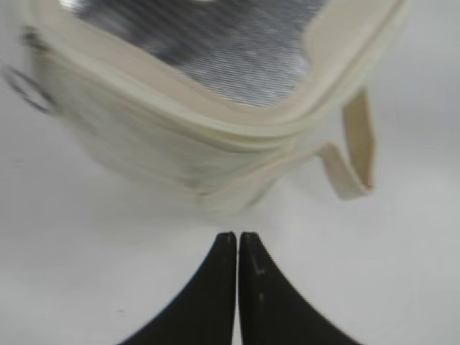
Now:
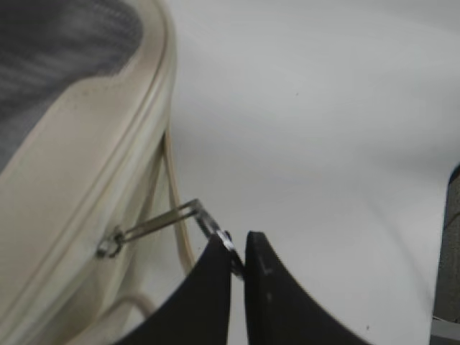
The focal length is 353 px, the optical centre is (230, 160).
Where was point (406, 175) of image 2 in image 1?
out of view
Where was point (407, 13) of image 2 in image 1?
out of view
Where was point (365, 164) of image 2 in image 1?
out of view
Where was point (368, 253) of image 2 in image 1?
out of view
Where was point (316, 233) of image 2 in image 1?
[426, 161]
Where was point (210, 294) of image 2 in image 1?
on the gripper
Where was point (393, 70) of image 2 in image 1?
out of view
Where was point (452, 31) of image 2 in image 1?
out of view
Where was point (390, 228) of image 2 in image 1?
out of view
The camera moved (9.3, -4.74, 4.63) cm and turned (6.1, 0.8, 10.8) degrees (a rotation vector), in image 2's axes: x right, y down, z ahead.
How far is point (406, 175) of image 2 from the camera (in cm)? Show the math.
Match in image 1: out of view, so can't triangulate
Depth by eye ≈ 26.0 cm
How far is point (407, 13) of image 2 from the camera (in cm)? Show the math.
Match in image 1: out of view, so can't triangulate
Depth by eye ≈ 34.5 cm
